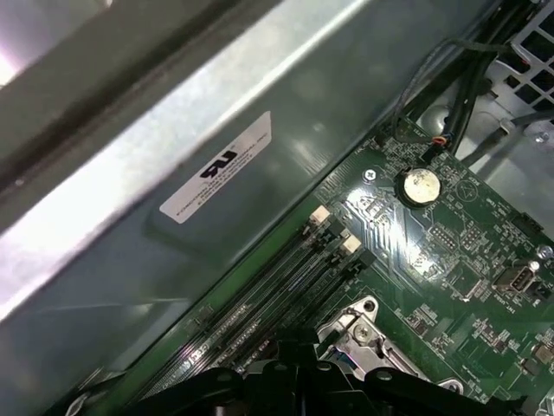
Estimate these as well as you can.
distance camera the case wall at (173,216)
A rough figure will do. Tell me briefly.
Approximately 8 centimetres.

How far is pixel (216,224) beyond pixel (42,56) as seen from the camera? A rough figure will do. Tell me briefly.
7 centimetres.

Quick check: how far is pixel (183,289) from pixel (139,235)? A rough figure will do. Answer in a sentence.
They're about 8 centimetres apart.

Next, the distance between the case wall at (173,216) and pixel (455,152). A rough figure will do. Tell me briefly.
approx 20 centimetres

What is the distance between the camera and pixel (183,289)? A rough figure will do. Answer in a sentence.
I'd estimate 14 centimetres.

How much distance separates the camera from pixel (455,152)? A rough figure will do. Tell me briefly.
Roughly 21 centimetres from the viewpoint.

